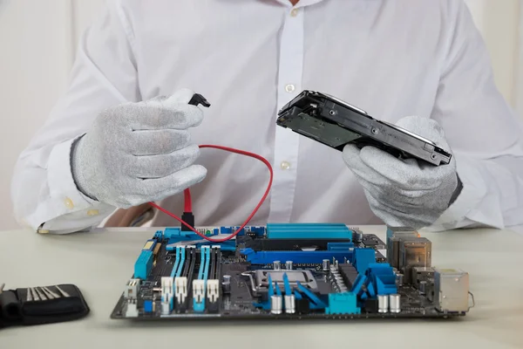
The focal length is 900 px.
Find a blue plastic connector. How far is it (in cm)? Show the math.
Position in the image: (309, 231)
Edges: (267, 230), (351, 231)
Size in the image = sqrt((351 - 267)^2 + (231 - 230)^2) = 84 px
Actual size ≈ 7.3 cm
Depth = focal length * actual size / size in the image = 900 * 7.3 / 84 = 78.2 cm
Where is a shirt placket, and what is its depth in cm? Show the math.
Position in the image: (282, 133)
Edges: (281, 221), (295, 8)
Size in the image = sqrt((295 - 281)^2 + (221 - 8)^2) = 213 px
Actual size ≈ 23.9 cm
Depth = focal length * actual size / size in the image = 900 * 23.9 / 213 = 101.0 cm
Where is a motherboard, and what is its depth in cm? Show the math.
Position in the image: (291, 276)
Edges: (134, 276), (466, 276)
Size in the image = 466 - 134 = 332 px
Actual size ≈ 25.0 cm
Depth = focal length * actual size / size in the image = 900 * 25.0 / 332 = 67.8 cm
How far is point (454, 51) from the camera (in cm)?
104.6
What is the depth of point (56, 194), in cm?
88.3
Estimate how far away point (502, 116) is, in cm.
103.2
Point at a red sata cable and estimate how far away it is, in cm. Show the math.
Position in the image: (189, 201)
Edges: (182, 223), (269, 162)
Size in the image = sqrt((269 - 182)^2 + (223 - 162)^2) = 106 px
Actual size ≈ 10.2 cm
Depth = focal length * actual size / size in the image = 900 * 10.2 / 106 = 86.6 cm
